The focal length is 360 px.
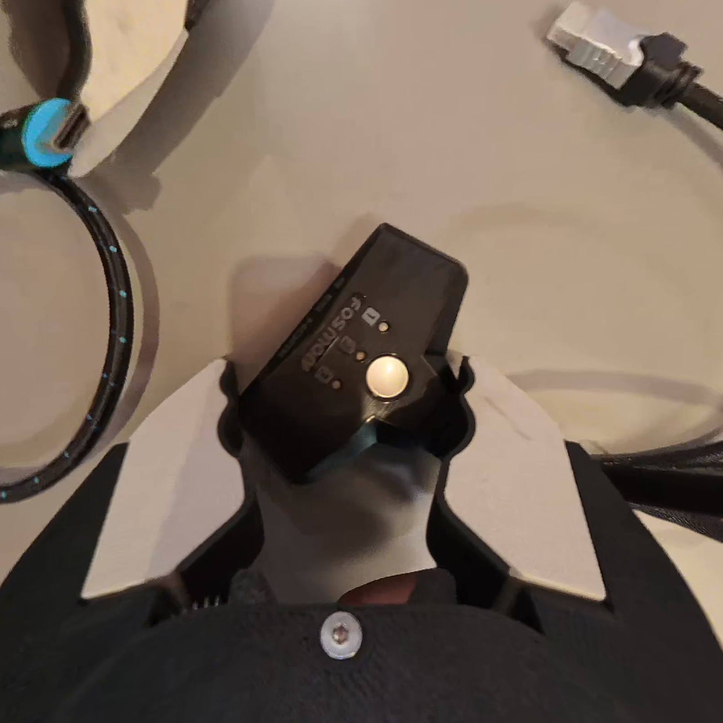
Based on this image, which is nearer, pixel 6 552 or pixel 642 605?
pixel 642 605

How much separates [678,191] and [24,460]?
28.4 centimetres

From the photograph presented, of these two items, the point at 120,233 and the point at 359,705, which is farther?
the point at 120,233

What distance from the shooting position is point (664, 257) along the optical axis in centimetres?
15.9

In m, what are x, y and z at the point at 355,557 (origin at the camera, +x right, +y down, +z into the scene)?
(-0.003, 0.079, 0.140)

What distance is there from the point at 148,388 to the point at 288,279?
0.070m

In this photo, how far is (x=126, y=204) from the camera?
14.4 centimetres

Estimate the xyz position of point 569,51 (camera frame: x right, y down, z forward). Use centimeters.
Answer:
(8.4, -12.5, 16.1)

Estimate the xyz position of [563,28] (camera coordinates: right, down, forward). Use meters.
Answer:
(0.080, -0.132, 0.159)

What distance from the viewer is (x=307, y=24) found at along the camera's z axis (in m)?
0.155

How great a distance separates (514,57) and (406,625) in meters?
0.203

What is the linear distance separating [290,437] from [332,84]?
0.142 meters

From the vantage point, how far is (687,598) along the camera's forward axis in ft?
0.187

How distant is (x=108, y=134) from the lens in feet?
0.368

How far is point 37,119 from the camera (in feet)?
0.299

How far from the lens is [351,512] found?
0.141 meters

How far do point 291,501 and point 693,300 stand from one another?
0.605ft

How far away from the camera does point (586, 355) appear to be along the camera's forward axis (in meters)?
0.153

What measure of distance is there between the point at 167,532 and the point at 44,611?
1.9 centimetres

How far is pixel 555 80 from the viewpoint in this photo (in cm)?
16.1
